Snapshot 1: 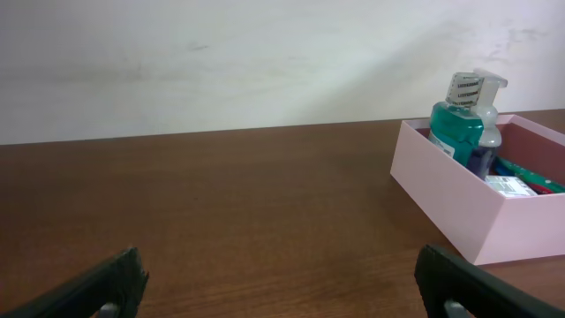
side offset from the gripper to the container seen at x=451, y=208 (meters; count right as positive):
0.20
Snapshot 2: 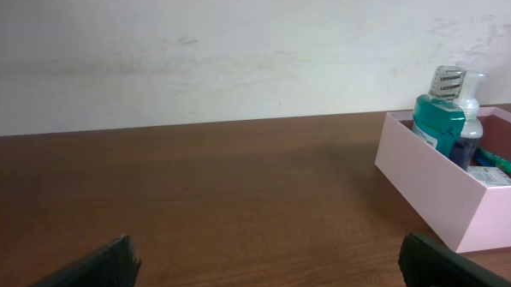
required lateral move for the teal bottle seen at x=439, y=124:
right
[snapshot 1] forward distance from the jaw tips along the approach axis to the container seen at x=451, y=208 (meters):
0.21
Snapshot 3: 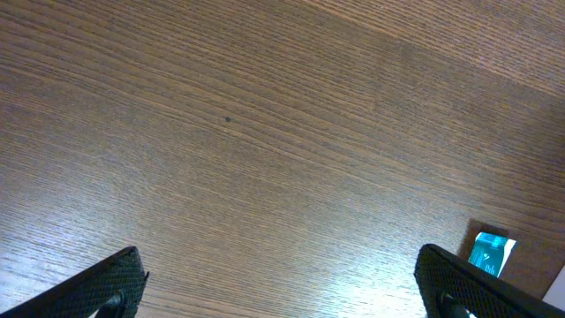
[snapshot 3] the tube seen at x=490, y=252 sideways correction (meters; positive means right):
0.17
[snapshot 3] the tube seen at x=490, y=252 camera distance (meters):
0.23
